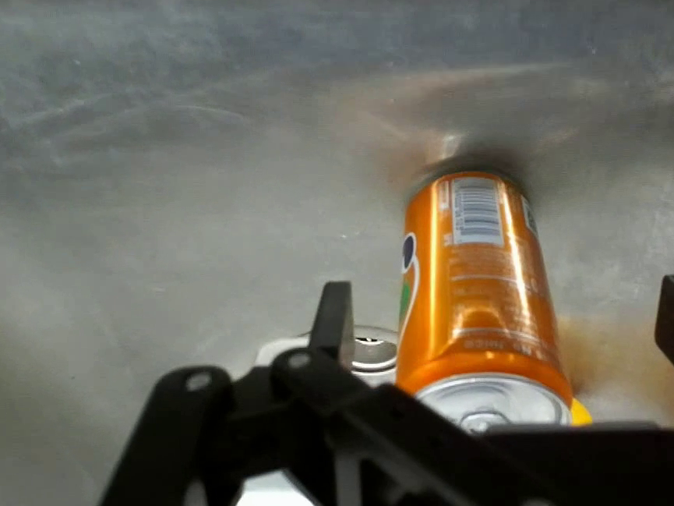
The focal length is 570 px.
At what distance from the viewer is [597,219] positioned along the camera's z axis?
24.0 cm

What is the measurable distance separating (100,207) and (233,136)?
0.077 meters

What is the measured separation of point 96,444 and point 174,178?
8.80 inches

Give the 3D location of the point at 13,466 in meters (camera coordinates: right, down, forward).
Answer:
(-0.169, 0.113, 0.325)

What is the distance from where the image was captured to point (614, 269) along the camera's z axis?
0.257 metres

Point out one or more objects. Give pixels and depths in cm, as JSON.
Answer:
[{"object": "orange can", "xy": [481, 281], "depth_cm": 17.8}]

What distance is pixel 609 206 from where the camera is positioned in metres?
0.235

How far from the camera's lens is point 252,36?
0.205 metres

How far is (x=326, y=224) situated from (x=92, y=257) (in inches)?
4.64

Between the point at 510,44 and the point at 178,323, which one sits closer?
the point at 510,44

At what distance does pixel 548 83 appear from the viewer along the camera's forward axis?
203 millimetres

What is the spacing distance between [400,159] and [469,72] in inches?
1.83

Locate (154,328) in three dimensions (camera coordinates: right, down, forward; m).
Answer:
(-0.099, 0.041, 0.325)

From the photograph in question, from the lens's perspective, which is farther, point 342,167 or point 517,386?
point 342,167

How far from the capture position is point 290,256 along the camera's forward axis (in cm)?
28.0

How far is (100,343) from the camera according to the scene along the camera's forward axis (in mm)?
334

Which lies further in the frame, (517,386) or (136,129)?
(136,129)

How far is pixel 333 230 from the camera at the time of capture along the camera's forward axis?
26.5 cm
